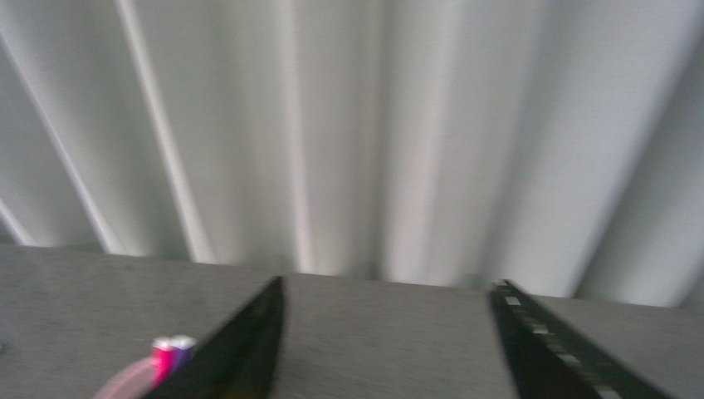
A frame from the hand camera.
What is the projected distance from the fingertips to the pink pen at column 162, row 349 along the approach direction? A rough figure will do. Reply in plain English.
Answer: 11 cm forward.
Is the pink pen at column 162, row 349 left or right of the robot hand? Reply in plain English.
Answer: I'm going with left.
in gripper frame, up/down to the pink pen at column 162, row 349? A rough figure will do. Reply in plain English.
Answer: 18 cm down in the wrist view.
